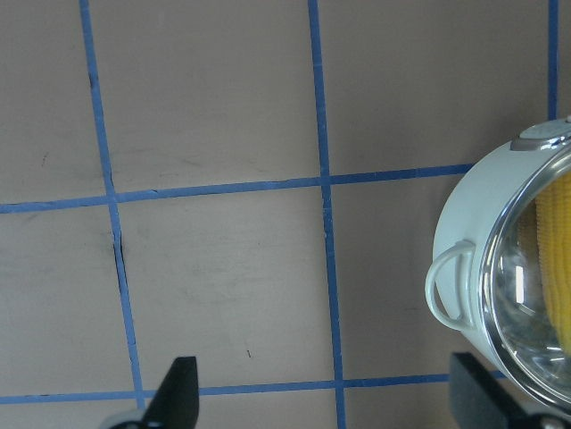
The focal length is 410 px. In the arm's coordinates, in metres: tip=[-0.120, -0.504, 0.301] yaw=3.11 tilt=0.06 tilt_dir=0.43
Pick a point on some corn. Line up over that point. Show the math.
Corn: pixel (554, 200)
Spot straight below the gripper: (314, 231)
Error right in the picture: about 0.207 m
Error up in the picture: about 0.042 m
Picture right, in the arm's axes = (cos(yaw), sin(yaw)) = (cos(3.11), sin(3.11)) = (-1.000, 0.032)
Picture up, in the arm's axes = (-sin(yaw), cos(yaw)) = (-0.032, -1.000)
Move = error right * picture right + error up * picture up = 0.207 * (-1.000, 0.032) + 0.042 * (-0.032, -1.000) = (-0.208, -0.035) m
Goal = tip + move = (-0.120, -0.504) + (-0.208, -0.035) = (-0.328, -0.539) m
Length of the move = sqrt((-0.208)^2 + (-0.035)^2) = 0.211 m
Lined up already (within 0.02 m)? 0.211 >= 0.02, so no
